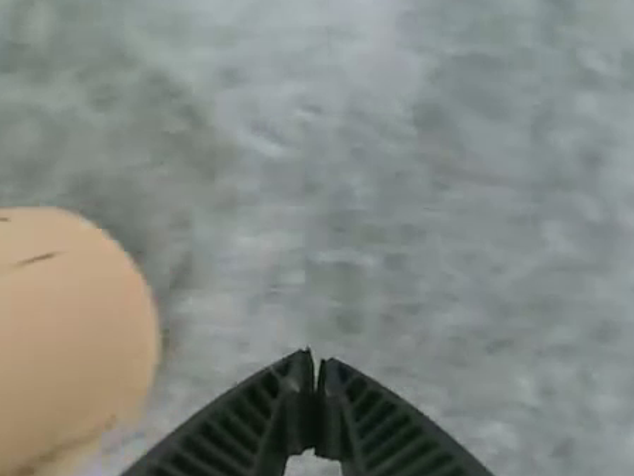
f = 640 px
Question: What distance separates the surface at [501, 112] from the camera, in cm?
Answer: Approx. 14.2 cm.

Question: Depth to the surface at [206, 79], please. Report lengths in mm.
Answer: Approx. 146 mm.

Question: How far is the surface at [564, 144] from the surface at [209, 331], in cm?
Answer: Approx. 9.1 cm.

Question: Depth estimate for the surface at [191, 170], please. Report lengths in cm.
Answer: Approx. 14.7 cm.

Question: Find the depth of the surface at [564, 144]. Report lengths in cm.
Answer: Approx. 14.2 cm.

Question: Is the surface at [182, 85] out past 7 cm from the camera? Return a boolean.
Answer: True

